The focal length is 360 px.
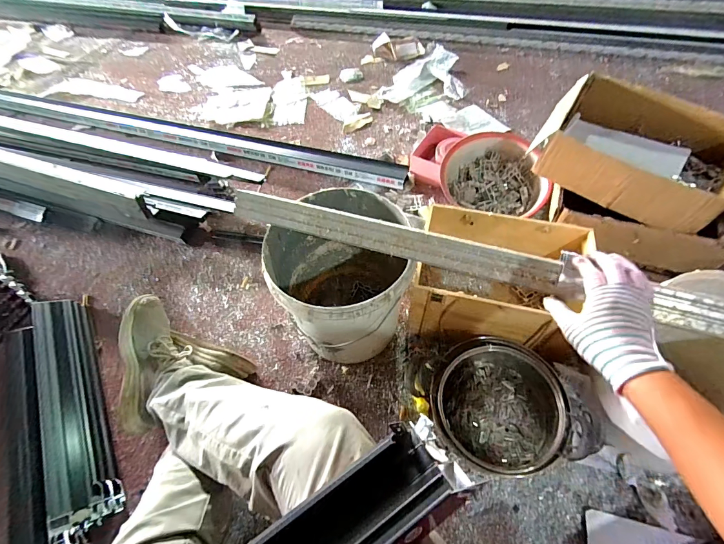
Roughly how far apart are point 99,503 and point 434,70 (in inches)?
74.30

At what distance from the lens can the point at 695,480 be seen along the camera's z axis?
1.136 ft

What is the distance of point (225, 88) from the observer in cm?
171.8

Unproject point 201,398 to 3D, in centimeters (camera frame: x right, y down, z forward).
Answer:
(-28.3, 22.3, 63.6)

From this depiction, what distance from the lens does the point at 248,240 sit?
1.125m

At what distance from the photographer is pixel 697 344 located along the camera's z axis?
2.633ft

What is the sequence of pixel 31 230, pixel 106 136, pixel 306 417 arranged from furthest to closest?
pixel 106 136, pixel 31 230, pixel 306 417

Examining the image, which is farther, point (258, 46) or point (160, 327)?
point (258, 46)

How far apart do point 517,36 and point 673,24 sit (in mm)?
736

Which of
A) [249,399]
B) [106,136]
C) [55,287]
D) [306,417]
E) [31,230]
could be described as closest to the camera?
[306,417]

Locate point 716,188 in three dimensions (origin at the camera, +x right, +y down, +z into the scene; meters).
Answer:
(0.836, -0.195, 0.852)

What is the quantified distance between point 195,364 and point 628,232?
104.0 cm

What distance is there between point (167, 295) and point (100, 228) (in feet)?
1.266

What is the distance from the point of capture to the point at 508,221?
2.831 ft

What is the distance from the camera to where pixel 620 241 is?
2.836ft

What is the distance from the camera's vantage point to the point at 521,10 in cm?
191.9

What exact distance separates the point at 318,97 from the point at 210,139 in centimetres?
51.7

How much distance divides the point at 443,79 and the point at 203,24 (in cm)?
149.2

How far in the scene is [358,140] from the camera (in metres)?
1.436

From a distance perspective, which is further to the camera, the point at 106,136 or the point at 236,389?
the point at 106,136

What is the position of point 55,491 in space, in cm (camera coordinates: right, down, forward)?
(-56.8, 40.7, 66.9)

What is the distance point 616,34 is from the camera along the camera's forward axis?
179.2cm

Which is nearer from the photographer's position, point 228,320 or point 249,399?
point 249,399
